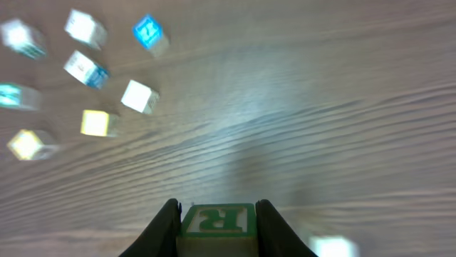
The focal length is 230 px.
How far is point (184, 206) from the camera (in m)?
0.306
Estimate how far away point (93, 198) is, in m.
0.319
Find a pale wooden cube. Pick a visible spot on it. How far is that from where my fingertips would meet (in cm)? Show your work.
Where the fingertips would meet: at (225, 212), depth ≈ 9.5 cm
Pale wooden cube: at (140, 98), depth ≈ 29.2 cm
Forward = object depth − fingertip depth = 29.2 − 9.5 = 19.7 cm
Right of the fingertips ≈ -10.8 cm
Down from the fingertips ≈ -7.1 cm
Distance = √(forward² + right² + down²) = √(19.7² + (-10.8)² + (-7.1)²) = 23.6 cm
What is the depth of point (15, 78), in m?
0.346
